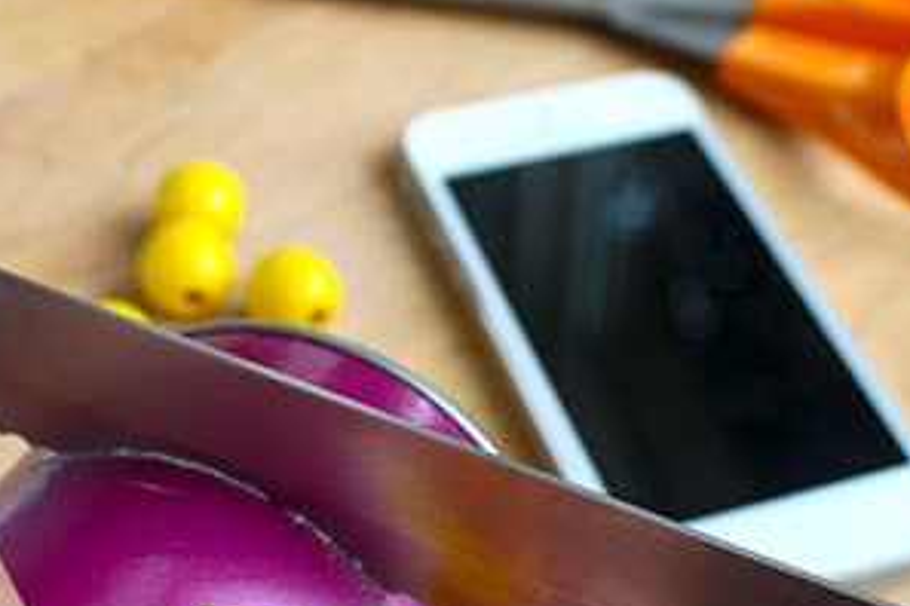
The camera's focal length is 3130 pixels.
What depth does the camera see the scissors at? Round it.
It's about 0.59 m away.
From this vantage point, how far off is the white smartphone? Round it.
0.54 m or so.
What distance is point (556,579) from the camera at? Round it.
I'd say 0.42 m.
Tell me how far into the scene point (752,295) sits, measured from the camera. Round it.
The camera is 0.55 m from point (752,295).
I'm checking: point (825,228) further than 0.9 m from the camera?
no
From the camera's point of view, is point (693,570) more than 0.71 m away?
no
